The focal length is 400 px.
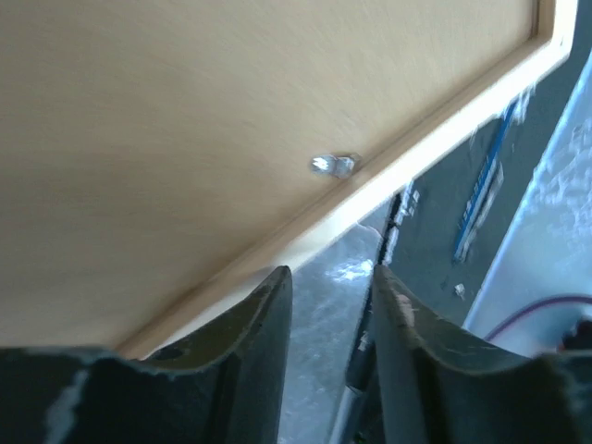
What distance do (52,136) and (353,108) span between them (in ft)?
0.303

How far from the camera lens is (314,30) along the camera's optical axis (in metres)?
0.121

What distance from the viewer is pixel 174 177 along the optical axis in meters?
0.127

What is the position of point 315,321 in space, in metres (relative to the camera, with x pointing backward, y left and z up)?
(-0.226, -0.012, -0.056)

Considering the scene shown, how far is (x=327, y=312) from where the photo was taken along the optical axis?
226 mm

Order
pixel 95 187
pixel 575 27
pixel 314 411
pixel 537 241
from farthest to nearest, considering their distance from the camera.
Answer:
pixel 537 241 > pixel 314 411 > pixel 575 27 > pixel 95 187

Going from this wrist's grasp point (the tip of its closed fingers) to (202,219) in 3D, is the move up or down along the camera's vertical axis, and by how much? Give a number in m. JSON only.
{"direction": "up", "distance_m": 0.020}

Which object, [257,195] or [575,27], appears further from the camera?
[575,27]

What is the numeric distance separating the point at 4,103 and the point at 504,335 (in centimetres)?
44.5

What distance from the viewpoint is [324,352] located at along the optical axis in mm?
248

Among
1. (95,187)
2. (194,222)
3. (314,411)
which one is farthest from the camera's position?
(314,411)

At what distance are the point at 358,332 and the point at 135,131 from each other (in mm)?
190

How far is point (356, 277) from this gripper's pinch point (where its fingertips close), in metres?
0.076

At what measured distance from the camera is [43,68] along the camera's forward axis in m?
0.097

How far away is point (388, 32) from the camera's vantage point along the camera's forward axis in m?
0.134

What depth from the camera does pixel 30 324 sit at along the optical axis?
13.2 centimetres

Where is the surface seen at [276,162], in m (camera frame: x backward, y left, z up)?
(-0.141, 0.007, 0.021)

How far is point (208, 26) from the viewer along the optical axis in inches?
4.23

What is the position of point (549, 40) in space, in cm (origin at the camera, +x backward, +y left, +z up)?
(-16.3, -11.1, 8.0)

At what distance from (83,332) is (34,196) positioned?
0.177 ft

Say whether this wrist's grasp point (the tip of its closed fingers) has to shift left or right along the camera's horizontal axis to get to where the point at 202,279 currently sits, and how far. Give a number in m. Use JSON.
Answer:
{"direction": "left", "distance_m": 0.048}

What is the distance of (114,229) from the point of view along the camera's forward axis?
4.99 inches

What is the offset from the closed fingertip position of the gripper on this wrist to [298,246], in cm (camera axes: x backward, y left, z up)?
(-0.8, 1.2, 1.0)

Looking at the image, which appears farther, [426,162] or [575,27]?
[575,27]

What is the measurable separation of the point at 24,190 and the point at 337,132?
0.314 feet

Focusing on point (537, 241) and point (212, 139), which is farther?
point (537, 241)

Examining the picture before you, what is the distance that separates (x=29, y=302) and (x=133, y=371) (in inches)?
4.42
